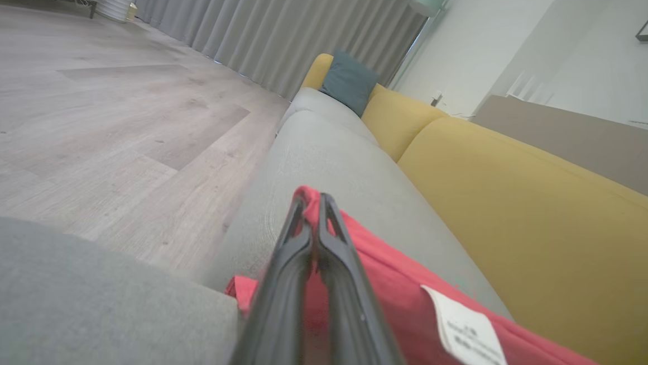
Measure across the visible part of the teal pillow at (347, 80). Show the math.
Real size: about 42.4 cm
Edge pixels: (329, 69), (369, 95)
Size in pixels = sqrt((369 - 329)^2 + (95 - 69)^2) = 48 px
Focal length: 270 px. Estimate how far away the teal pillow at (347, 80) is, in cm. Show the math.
Depth = focal length * real size / size in pixels = 270 * 42.4 / 48 = 238.5 cm
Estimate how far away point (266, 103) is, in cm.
262.1
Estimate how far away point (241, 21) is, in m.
3.08
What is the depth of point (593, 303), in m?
0.46
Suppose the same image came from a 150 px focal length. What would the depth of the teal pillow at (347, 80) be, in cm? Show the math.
Depth = focal length * real size / size in pixels = 150 * 42.4 / 48 = 132.5 cm
